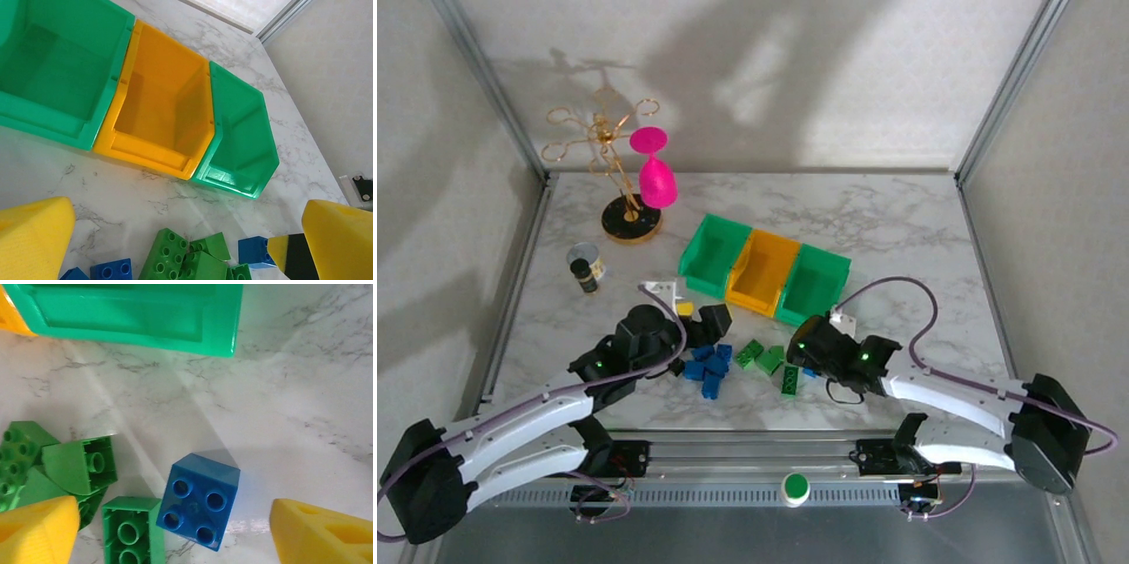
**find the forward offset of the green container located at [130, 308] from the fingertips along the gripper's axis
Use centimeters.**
5.7

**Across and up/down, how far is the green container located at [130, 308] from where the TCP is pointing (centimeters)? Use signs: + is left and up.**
2.2, 7.0

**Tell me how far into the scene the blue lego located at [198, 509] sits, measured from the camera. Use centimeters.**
11.2

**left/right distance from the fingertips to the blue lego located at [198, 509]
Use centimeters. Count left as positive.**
-1.1

